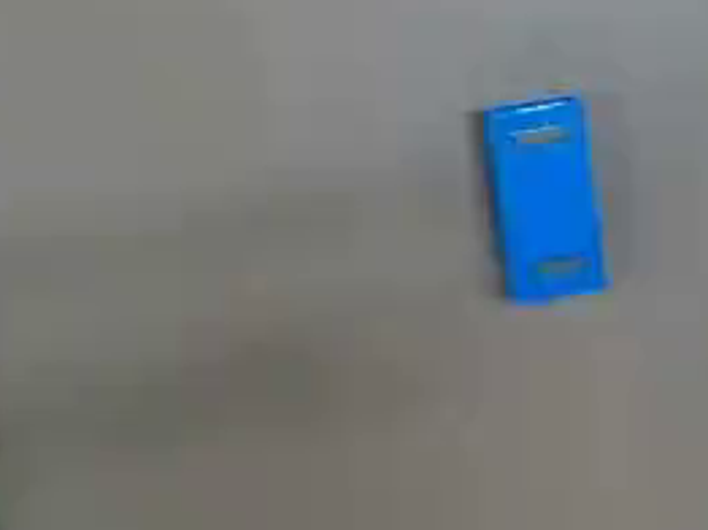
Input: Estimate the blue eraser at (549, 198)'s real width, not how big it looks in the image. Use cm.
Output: 6.0cm.
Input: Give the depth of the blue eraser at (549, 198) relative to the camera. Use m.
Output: 0.567m.
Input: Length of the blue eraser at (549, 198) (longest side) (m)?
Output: 0.112m.
